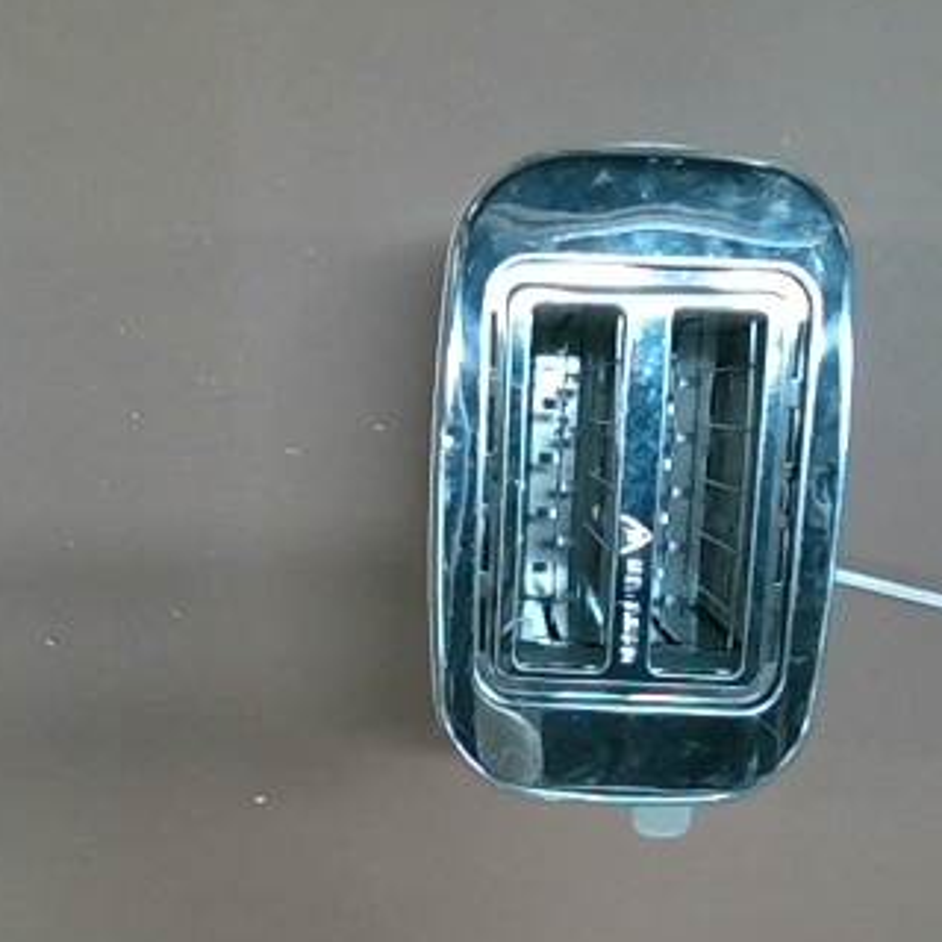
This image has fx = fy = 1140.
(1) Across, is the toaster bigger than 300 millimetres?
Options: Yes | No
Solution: No
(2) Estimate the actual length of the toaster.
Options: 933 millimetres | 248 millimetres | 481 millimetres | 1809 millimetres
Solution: 248 millimetres
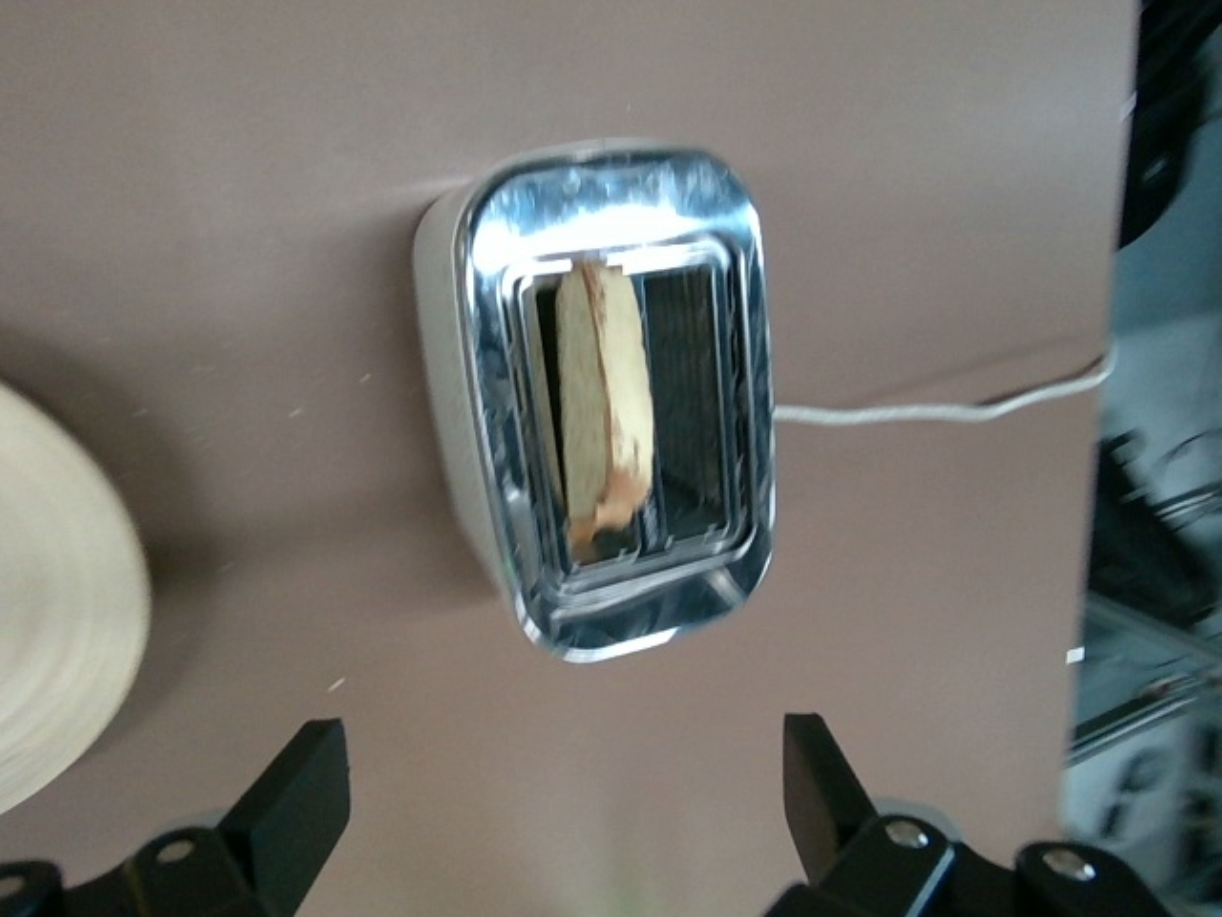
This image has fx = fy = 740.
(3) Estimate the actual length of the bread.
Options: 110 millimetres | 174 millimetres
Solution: 110 millimetres
